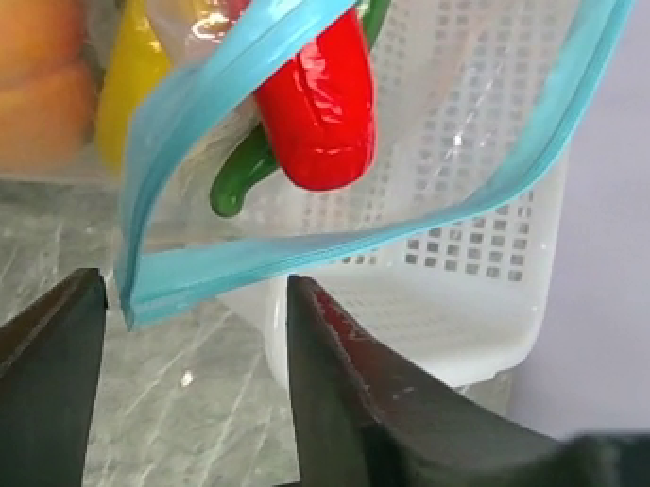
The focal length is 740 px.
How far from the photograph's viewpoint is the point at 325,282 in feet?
1.563

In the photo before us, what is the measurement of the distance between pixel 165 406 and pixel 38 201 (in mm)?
139

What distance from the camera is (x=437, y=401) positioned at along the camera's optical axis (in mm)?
89

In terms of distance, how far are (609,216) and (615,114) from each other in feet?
0.330

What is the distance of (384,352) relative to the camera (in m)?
0.107

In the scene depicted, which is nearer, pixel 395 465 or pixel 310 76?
pixel 395 465

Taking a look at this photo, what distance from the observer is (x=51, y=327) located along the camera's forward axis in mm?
106

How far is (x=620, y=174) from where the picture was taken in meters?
0.754

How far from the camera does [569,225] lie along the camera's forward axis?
78.1cm

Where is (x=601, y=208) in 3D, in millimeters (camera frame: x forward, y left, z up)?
(763, -268, 36)

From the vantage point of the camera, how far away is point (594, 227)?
767mm

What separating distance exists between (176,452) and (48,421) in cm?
32.3

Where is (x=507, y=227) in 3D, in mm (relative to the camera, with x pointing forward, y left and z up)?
(503, -117, 11)

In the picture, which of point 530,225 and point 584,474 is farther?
point 530,225

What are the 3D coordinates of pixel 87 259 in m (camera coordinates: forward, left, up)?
(0.343, 0.113, -0.008)

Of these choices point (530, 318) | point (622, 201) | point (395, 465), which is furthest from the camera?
point (622, 201)

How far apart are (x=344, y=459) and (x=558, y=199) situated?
442 mm

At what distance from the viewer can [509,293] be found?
500mm

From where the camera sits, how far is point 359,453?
72 mm

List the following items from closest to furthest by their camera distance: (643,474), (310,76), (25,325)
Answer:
1. (643,474)
2. (25,325)
3. (310,76)

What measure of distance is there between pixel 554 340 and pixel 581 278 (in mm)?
68

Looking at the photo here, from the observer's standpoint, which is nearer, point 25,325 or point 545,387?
point 25,325
